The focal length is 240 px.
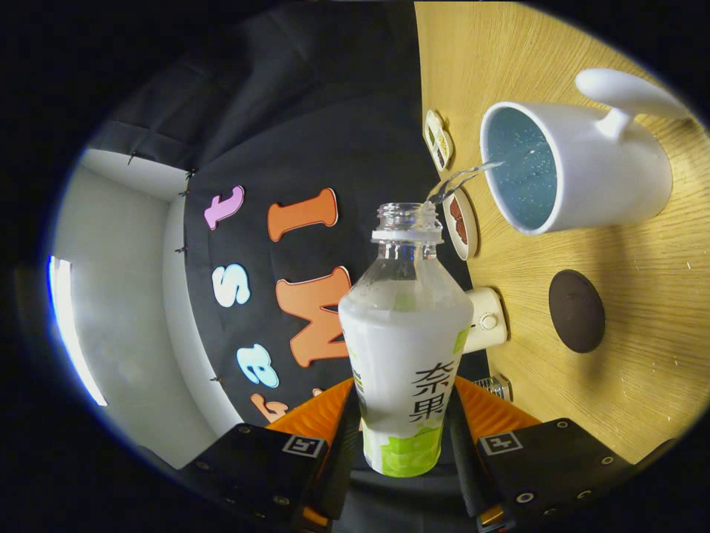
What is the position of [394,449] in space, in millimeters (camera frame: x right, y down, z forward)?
(16, 127, 105)

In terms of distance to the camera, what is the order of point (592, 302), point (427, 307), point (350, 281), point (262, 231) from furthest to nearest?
point (262, 231)
point (350, 281)
point (592, 302)
point (427, 307)

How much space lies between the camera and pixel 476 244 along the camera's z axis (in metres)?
0.464

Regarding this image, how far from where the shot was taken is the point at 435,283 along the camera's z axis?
0.093 m

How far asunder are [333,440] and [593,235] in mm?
249

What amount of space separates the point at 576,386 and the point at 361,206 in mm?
783

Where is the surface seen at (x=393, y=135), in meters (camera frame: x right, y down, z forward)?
(0.117, -0.575, 0.790)

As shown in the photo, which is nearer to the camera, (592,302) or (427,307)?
(427,307)

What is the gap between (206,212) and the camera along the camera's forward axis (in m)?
1.097

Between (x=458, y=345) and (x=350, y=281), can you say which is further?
(x=350, y=281)

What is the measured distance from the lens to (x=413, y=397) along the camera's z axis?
92mm

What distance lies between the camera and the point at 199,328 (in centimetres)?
109.1

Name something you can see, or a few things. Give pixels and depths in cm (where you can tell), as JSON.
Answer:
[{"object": "dark round coaster", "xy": [576, 310], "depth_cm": 16.3}, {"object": "cup", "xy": [575, 167], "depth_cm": 4.9}, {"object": "wooden counter", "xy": [663, 297]}, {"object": "bottle", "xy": [404, 348], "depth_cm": 8.5}, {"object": "thin clear stream", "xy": [459, 180]}]

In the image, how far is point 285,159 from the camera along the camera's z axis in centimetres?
93.3

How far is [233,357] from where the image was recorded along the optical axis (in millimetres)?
969

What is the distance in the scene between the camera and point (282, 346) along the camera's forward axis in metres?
0.851

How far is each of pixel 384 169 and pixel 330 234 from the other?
0.319 m

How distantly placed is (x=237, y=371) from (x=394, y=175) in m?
1.185
